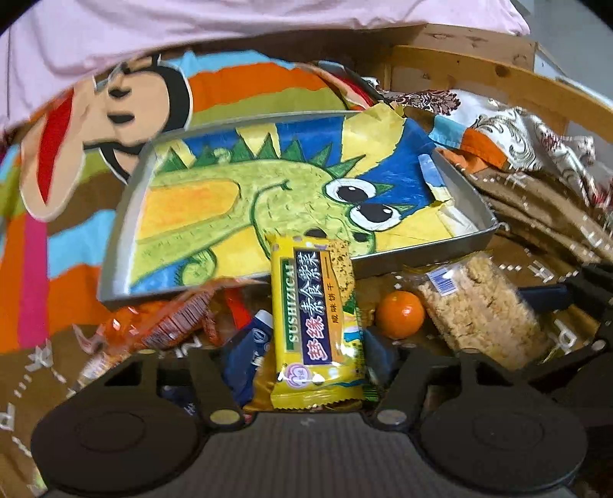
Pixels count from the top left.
metal tray visible? Yep
Report the depth value at the point at [441, 161]. About 29.1 centimeters
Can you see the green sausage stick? Nope
Depth estimate for the point at [395, 43], please. About 49.9 centimeters
camera-to-point at [452, 185] minus camera-to-yellow cracker pack at [313, 325]? About 12.9 centimeters
